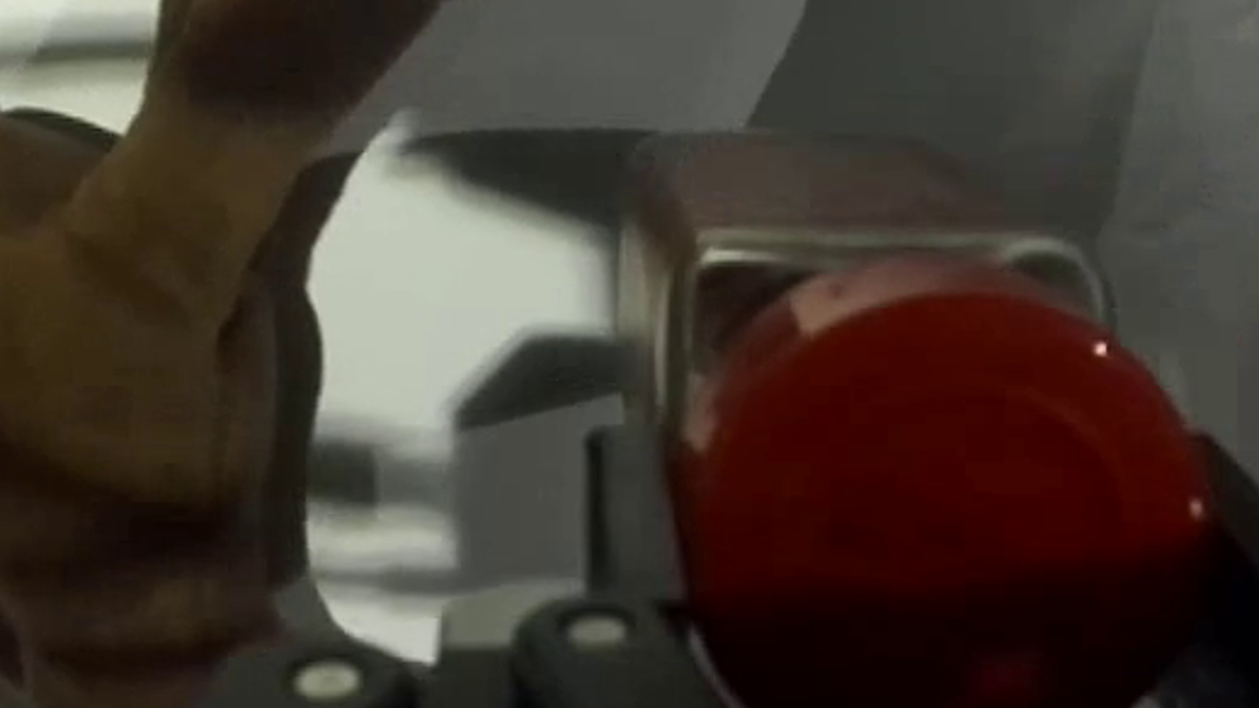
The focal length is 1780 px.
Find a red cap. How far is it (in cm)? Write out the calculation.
Pixel: (949, 515)
Edges: (682, 520), (1209, 520)
Size in the image = 1209 - 682 = 527 px
Actual size: about 4.4 cm
Distance from the camera = focal length * actual size / size in the image = 1780 * 4.4 / 527 = 14.9 cm
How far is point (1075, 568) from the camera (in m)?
0.149
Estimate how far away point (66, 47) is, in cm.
27.9
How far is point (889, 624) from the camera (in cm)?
15.0
